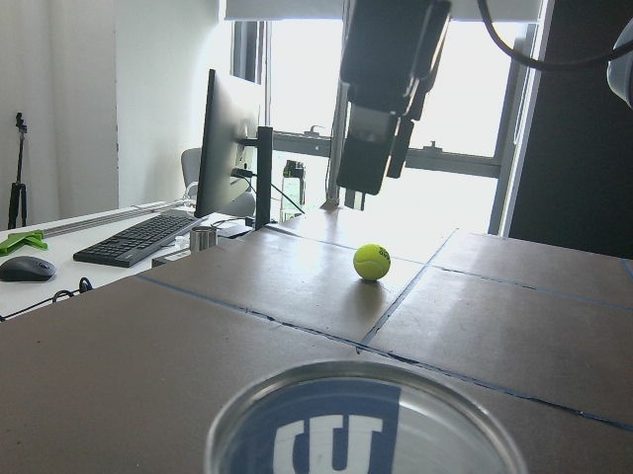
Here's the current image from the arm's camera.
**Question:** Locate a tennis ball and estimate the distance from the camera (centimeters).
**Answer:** column 372, row 262, 80.2 cm

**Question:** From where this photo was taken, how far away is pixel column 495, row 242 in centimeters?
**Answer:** 118.8 cm.

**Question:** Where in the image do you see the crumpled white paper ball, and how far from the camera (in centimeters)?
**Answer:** Not in the image.

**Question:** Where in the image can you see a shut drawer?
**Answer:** Shut drawer not visible.

